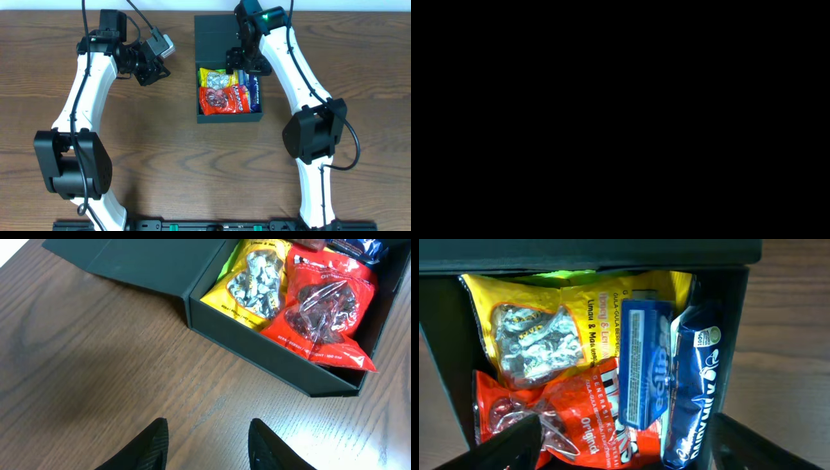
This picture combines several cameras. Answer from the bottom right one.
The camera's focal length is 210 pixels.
Q: Give the depth of the blue pack seen at [641, 367] relative to the camera.
A: Around 12.2 centimeters.
Q: Looking at this photo, what's the depth of pixel [795, 291]?
A: Close to 17.3 centimeters.
Q: what depth is pixel [633, 381] at
A: It's about 12.6 centimeters away.
